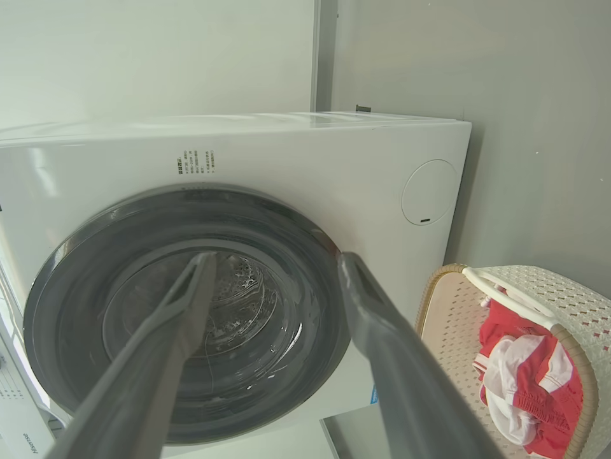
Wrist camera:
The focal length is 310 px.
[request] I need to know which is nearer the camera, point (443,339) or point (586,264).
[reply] point (586,264)
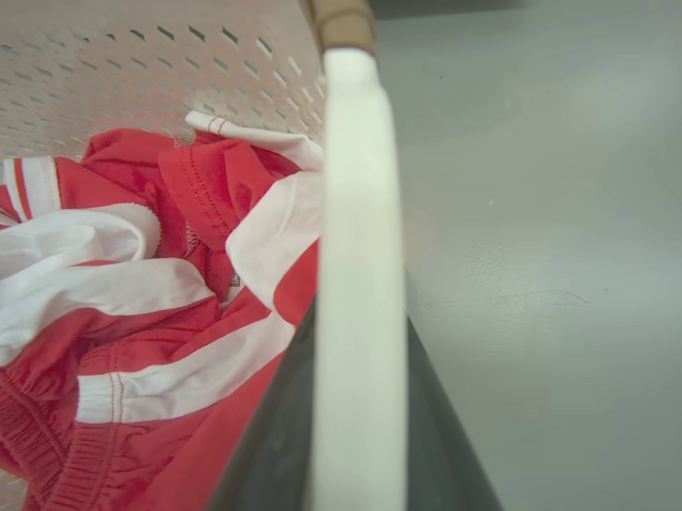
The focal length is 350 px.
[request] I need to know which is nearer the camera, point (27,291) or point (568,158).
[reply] point (27,291)
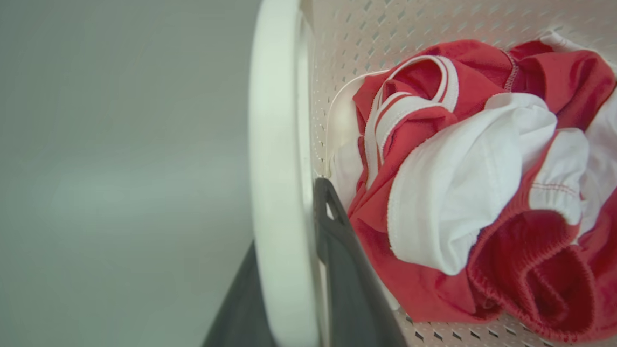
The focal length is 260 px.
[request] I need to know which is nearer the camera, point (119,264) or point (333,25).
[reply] point (333,25)
